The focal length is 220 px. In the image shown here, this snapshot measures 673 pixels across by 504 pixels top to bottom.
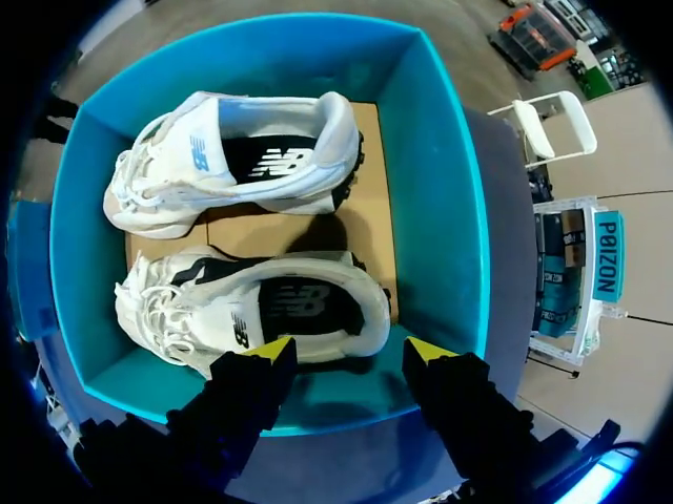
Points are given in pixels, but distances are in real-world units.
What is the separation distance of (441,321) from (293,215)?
0.580ft

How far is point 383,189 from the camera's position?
245 millimetres

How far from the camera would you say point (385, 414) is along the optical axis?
10.9 cm

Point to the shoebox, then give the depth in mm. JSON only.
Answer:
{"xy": [446, 210], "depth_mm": 148}

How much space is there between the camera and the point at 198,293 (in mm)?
122

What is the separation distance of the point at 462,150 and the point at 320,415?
0.190 metres

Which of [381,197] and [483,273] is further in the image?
[381,197]

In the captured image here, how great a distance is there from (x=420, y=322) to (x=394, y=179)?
151mm

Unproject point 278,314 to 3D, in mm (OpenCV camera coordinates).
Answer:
(-64, 50, 183)

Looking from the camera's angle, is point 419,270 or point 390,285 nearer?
point 419,270

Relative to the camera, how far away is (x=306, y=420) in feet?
0.346

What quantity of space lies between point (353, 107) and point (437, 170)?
162 mm

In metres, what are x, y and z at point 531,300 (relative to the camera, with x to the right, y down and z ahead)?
(0.354, 0.084, 0.322)

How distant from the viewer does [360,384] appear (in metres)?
0.142

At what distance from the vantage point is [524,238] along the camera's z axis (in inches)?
12.16

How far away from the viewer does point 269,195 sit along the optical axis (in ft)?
0.463

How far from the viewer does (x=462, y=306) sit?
5.50 inches

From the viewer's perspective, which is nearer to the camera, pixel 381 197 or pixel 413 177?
pixel 413 177
